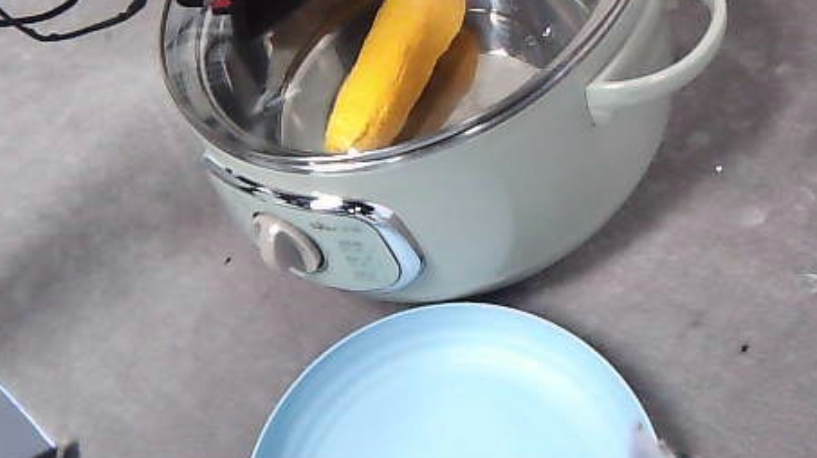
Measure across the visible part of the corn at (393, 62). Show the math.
Real size ≈ 4.0 cm
Endpoints: (363, 46), (429, 82)
Size in pixels = √((429 - 363)² + (82 - 46)²) = 75 px
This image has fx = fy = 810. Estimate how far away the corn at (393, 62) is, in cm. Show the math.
Depth = focal length × real size / size in pixels = 810 × 4.0 / 75 = 43.2 cm
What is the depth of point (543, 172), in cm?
35.3
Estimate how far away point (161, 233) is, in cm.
55.1
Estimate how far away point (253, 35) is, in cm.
41.9
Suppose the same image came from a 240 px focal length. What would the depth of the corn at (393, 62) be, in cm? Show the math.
Depth = focal length × real size / size in pixels = 240 × 4.0 / 75 = 12.8 cm
